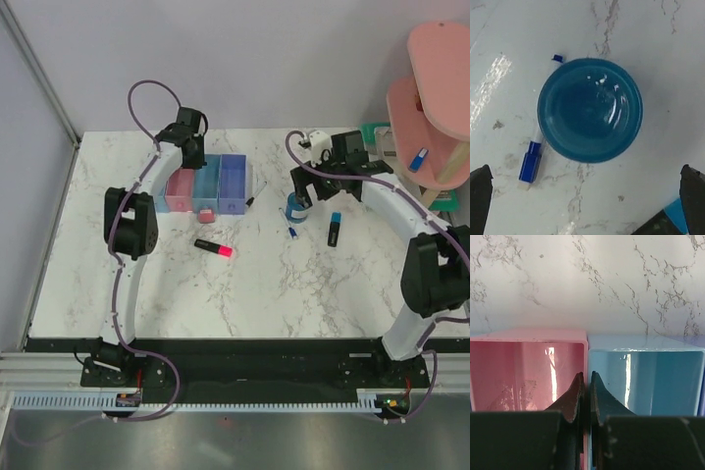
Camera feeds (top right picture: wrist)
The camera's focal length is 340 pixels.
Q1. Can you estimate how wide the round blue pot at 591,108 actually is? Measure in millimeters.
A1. 64 millimeters

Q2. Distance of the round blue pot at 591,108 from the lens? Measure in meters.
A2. 0.202 meters

